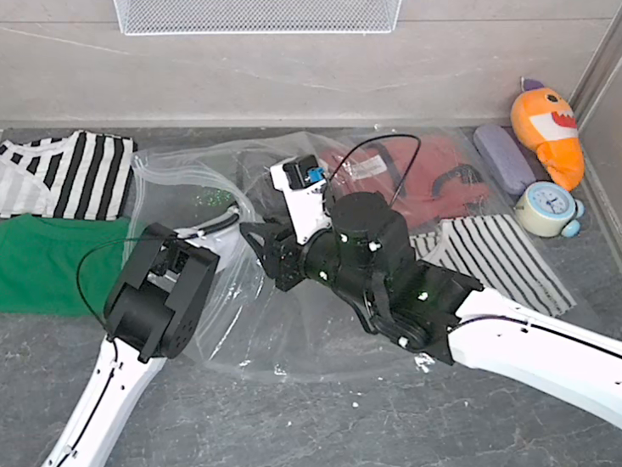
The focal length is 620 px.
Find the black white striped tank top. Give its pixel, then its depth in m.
(81, 173), 1.143 m
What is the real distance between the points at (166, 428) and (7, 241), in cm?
41.0
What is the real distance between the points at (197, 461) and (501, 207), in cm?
66.1
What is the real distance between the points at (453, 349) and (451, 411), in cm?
36.7
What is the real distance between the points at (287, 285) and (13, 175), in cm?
66.1
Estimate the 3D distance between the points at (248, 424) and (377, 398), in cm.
18.8
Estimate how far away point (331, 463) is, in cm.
83.0
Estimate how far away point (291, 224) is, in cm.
67.9
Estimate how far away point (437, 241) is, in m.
1.049
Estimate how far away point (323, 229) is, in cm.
70.2
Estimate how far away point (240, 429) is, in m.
0.856
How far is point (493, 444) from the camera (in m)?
0.846
